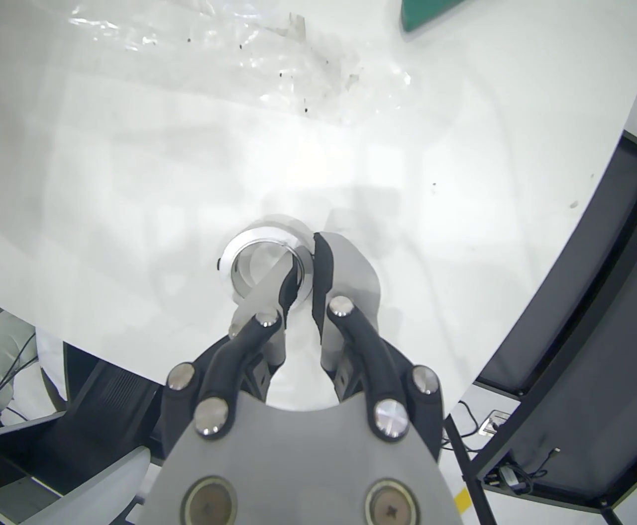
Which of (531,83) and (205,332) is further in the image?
(205,332)

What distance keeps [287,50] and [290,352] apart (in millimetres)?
165

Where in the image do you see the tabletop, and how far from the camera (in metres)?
(124, 174), 0.134 metres

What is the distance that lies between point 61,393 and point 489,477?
1006 millimetres

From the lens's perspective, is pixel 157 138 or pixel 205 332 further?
pixel 205 332

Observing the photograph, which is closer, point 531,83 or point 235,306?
point 531,83

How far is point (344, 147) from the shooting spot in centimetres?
11.2

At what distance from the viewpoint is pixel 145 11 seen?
105 millimetres

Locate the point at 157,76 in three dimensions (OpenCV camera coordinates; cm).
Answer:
(-7.6, -9.1, 11.4)

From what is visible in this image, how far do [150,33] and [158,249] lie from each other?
0.12m

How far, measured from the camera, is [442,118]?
102 millimetres

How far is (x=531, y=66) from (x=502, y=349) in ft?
2.76

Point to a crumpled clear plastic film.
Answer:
[299,84]

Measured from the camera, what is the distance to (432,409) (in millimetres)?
62

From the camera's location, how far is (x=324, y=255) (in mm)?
109

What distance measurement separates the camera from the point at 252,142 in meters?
0.12

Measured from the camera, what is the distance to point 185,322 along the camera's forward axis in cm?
15.9

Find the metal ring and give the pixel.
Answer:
(235, 253)

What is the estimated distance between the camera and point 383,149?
110 millimetres

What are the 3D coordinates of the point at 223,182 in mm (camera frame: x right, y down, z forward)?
(-45, -38, 126)
